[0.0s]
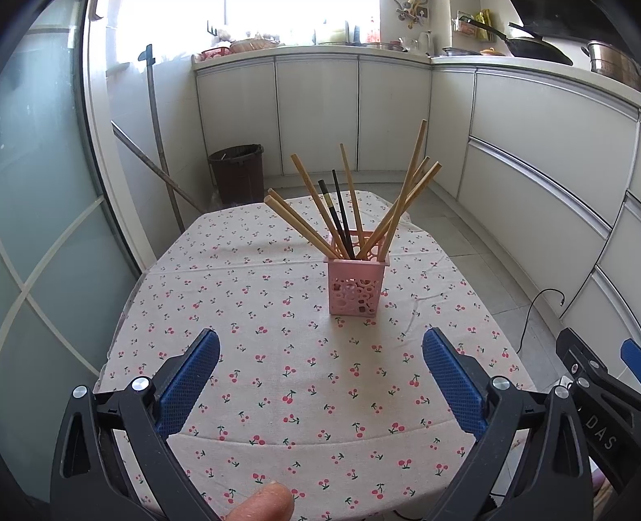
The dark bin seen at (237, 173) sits 38.5 inches from the camera.
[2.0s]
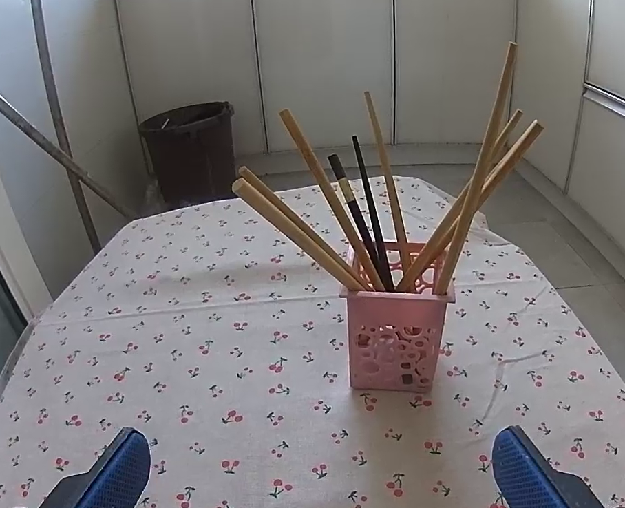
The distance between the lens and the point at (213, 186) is 43.2 inches.
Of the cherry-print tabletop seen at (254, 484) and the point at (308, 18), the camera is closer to the cherry-print tabletop seen at (254, 484).
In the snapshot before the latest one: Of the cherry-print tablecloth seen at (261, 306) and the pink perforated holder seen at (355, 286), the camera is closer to the pink perforated holder.
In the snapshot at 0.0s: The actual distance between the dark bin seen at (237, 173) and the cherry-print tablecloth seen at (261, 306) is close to 31.2 inches.
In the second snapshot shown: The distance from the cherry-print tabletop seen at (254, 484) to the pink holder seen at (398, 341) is 5.8 inches.
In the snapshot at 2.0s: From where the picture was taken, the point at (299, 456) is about 11.2 inches away.
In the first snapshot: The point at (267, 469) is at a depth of 7.4 inches.
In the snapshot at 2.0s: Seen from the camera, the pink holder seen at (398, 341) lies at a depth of 11.8 inches.
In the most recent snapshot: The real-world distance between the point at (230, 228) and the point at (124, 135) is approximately 30.5 inches.
